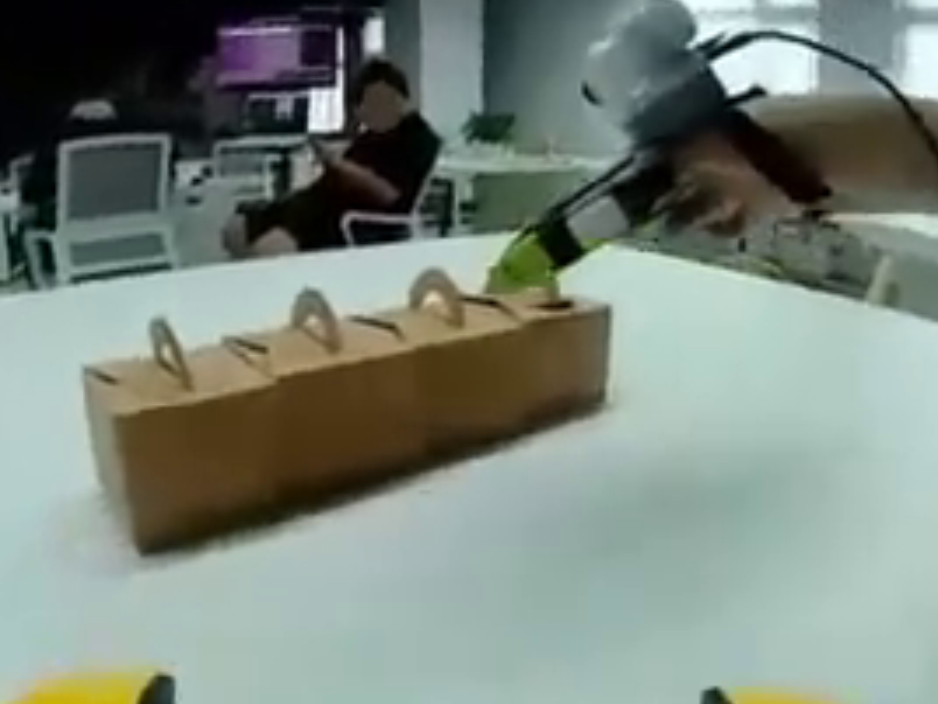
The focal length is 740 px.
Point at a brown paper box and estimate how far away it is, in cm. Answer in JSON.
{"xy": [180, 418], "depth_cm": 37.6}
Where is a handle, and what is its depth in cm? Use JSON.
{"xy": [159, 330], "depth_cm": 41.0}
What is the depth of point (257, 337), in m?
0.478
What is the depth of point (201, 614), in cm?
33.1
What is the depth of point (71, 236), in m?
2.484
